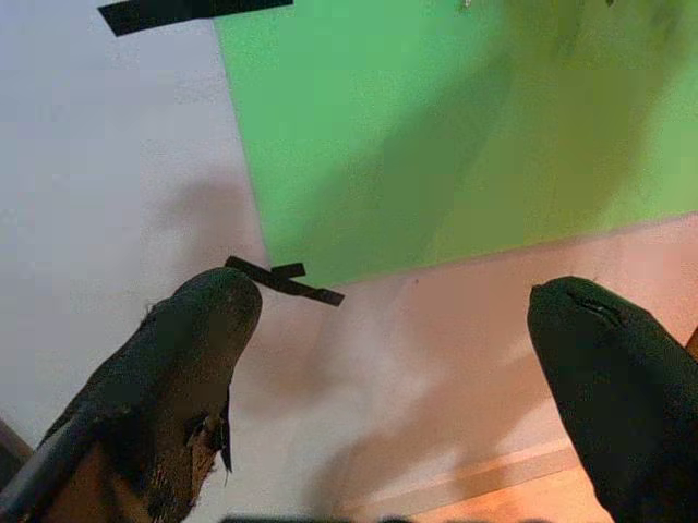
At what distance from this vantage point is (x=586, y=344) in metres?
0.080

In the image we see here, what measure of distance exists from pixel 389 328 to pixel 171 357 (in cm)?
47.0

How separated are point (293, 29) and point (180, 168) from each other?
0.448ft

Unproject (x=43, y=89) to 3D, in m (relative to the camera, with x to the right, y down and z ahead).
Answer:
(-0.208, -0.115, 0.298)

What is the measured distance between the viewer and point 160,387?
6.3cm

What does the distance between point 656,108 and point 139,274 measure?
0.507 m

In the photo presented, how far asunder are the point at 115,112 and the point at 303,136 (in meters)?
0.137

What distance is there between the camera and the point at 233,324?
0.295 ft

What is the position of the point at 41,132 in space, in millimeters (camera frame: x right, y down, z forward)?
(-220, -91, 314)

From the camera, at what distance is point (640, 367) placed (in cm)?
6.8

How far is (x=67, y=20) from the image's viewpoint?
0.278 m

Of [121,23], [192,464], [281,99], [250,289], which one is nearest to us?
[192,464]

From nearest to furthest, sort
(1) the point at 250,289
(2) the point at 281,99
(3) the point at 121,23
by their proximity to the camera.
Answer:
(1) the point at 250,289 → (3) the point at 121,23 → (2) the point at 281,99

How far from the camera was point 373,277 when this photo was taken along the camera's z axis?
46.9cm

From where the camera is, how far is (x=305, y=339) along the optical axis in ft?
1.655

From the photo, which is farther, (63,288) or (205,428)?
(63,288)

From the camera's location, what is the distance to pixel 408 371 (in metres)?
0.593

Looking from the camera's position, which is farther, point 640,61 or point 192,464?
point 640,61

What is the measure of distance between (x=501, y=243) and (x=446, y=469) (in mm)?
502

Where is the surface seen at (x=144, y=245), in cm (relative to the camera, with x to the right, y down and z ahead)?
(-18.1, -1.3, 38.7)

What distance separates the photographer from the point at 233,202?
14.99 inches

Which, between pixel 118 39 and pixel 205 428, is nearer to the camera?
pixel 205 428

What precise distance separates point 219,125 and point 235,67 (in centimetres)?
4.6
